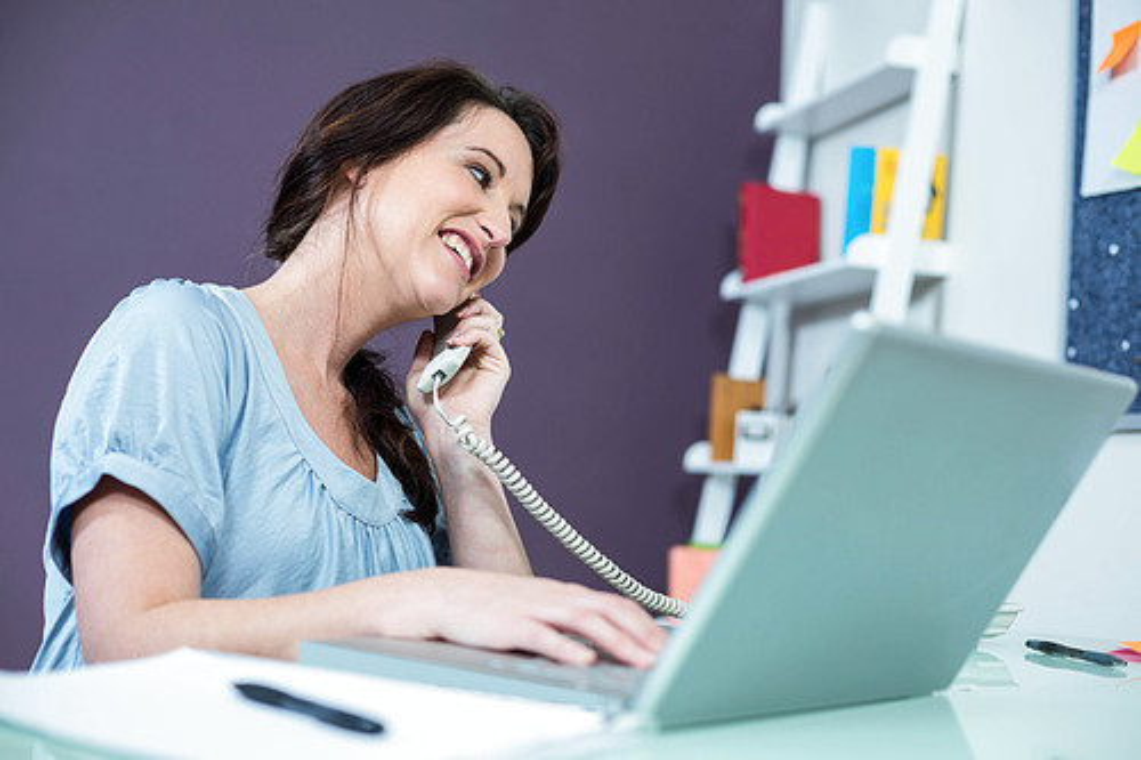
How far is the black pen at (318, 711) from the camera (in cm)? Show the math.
Edges: (233, 686), (384, 732)
True size across the line of sight ≈ 7.2 cm
Size in the image = √((384 - 233)² + (732 - 686)²) = 158 px
Focal length ≈ 1130 px
Depth = focal length · true size / size in the image = 1130 · 7.2 / 158 = 51.5 cm
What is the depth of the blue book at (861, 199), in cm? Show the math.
Edges: (852, 147), (844, 253)
True size across the line of sight ≈ 24.0 cm
Size in the image = √((852 - 844)² + (253 - 147)²) = 106 px
Depth = focal length · true size / size in the image = 1130 · 24.0 / 106 = 255.8 cm
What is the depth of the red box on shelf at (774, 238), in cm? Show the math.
Edges: (755, 181), (755, 281)
True size across the line of sight ≈ 25.9 cm
Size in the image = 281 - 181 = 100 px
Depth = focal length · true size / size in the image = 1130 · 25.9 / 100 = 292.7 cm
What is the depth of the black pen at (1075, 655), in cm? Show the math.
Edges: (1024, 642), (1126, 664)
True size across the line of sight ≈ 10.1 cm
Size in the image = √((1126 - 1024)² + (664 - 642)²) = 104 px
Depth = focal length · true size / size in the image = 1130 · 10.1 / 104 = 109.7 cm
